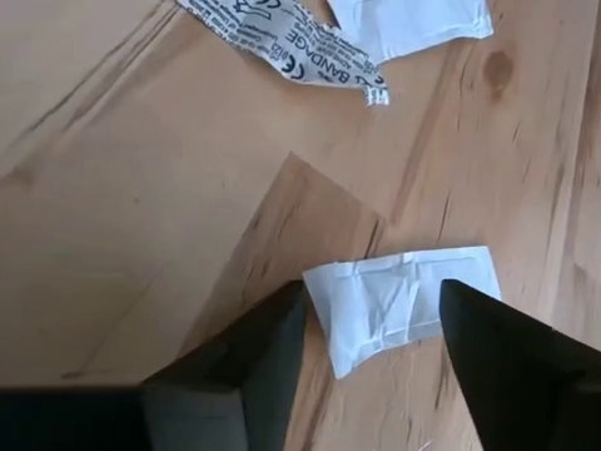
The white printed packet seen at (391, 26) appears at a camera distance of 13.6 cm.
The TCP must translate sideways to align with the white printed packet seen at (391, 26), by 0.6 cm right.
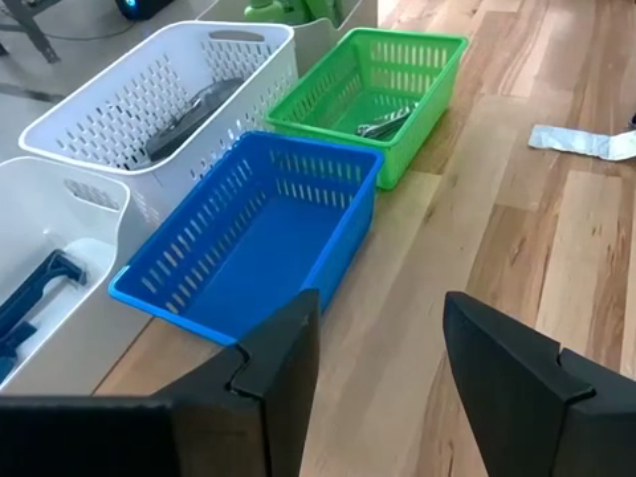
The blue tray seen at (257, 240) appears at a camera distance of 31.9 cm.
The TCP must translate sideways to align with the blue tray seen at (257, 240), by 7.5 cm left.
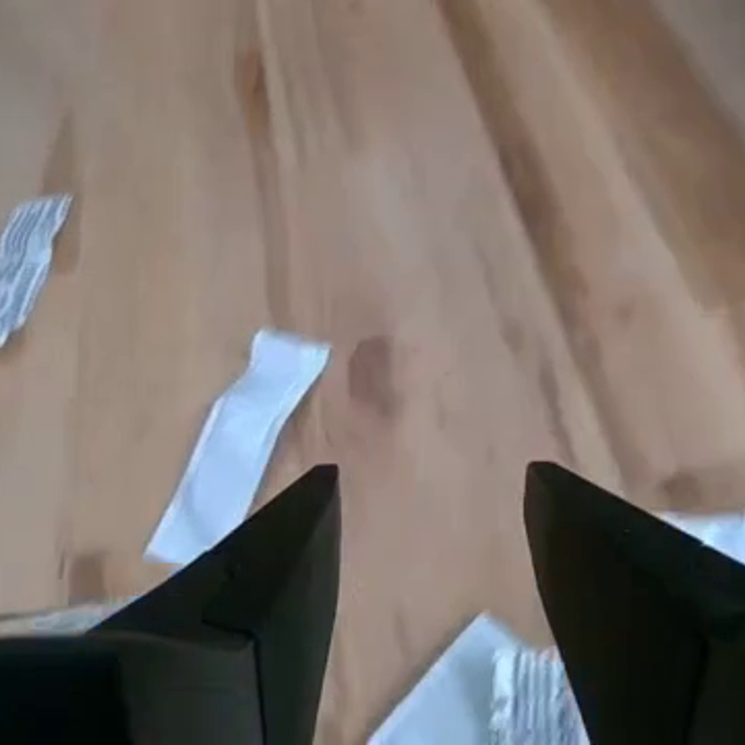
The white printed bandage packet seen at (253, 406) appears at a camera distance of 23.3 cm.
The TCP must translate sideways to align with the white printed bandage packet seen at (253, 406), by 5.5 cm left.
